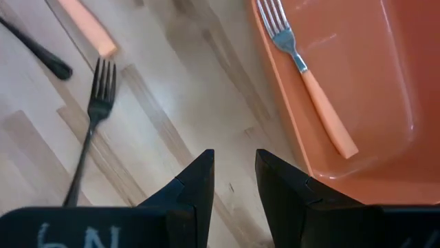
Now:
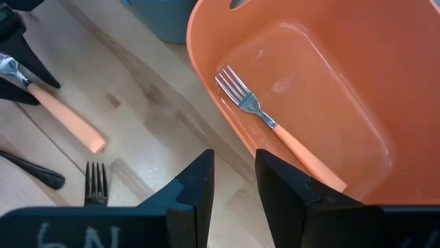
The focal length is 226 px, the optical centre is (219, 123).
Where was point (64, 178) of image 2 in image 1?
[71, 69]
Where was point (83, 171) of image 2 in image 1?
[92, 69]
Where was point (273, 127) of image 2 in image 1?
[303, 71]
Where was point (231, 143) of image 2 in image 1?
[253, 78]
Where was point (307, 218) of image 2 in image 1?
on the gripper
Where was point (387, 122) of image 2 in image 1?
[425, 97]
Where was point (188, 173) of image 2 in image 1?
on the gripper
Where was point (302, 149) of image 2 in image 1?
[326, 103]
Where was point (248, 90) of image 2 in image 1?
[287, 24]
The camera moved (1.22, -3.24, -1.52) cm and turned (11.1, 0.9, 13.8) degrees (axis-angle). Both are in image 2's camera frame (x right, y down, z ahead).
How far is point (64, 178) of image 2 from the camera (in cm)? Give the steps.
Match in image 1: (71, 69)
Lens distortion: small
Corrected for the turn = (71, 69) rotated by (-11.1, -0.9, -13.8) degrees = (64, 150)
Parallax in y = 150 - 178 = -28 px
Pixels from centre = 150 - 123 = 27 px
Depth = (focal length * move down - pixels from centre * move ahead) / parallax = (226 * (-3.24) - 27 * (-1.52)) / (-28) = (-732.24 - (-41.04)) / (-28) = -691.2 / (-28) = 24.7 cm
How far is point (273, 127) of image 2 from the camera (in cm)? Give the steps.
Match in image 1: (303, 71)
Lens distortion: small
Corrected for the turn = (303, 71) rotated by (-11.1, -0.9, -13.8) degrees = (287, 98)
Parallax in y = 98 - 127 = -29 px
Pixels from centre = 98 - 123 = -25 px
Depth = (focal length * move down - pixels from centre * move ahead) / parallax = (226 * (-3.24) - (-25) * (-1.52)) / (-29) = (-732.24 - 38) / (-29) = -770.24 / (-29) = 26.6 cm
